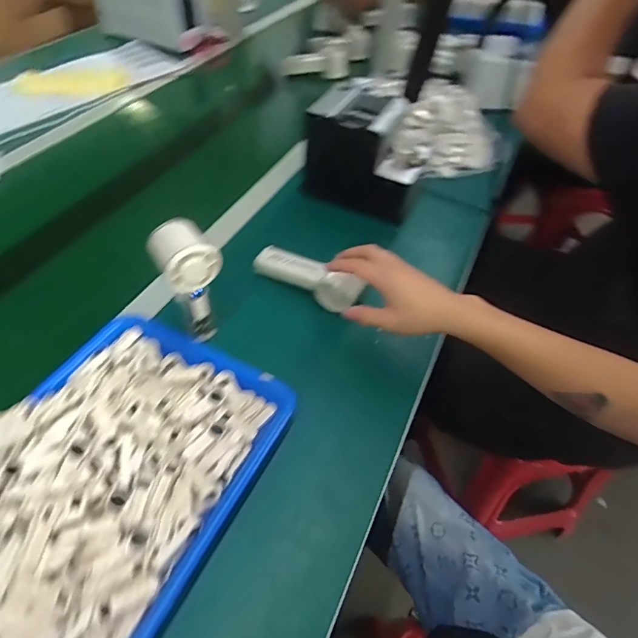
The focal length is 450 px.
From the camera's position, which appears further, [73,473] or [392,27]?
[392,27]

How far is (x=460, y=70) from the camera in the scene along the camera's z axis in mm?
1089

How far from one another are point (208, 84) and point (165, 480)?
1.238 m

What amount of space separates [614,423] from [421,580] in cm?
33.9

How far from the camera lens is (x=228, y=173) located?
159.7 cm

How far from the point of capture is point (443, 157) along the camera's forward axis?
871 millimetres

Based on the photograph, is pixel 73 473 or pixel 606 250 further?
pixel 606 250

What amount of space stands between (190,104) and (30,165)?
2.122 ft

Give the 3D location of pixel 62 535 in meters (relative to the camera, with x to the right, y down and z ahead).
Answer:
(-0.215, 0.181, 0.372)

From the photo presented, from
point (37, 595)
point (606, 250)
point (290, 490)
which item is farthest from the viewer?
point (606, 250)

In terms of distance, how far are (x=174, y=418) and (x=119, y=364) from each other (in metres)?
0.101

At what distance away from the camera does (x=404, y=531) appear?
2.083ft

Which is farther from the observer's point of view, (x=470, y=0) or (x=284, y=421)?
(x=470, y=0)

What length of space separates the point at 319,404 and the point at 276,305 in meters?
0.152

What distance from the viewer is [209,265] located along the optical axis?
471 millimetres

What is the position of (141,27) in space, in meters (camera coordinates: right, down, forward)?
(-0.428, -0.704, 1.076)

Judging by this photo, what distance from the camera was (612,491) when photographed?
1.167 m

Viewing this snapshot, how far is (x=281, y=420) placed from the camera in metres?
0.484

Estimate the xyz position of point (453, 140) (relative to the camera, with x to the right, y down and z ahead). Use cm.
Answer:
(27.3, -36.1, 90.1)

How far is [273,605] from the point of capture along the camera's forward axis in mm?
388

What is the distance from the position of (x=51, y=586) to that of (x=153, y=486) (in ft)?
0.341

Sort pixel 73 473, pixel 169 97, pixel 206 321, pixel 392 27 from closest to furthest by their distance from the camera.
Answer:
pixel 73 473, pixel 206 321, pixel 392 27, pixel 169 97

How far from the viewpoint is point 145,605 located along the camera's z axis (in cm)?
36.5
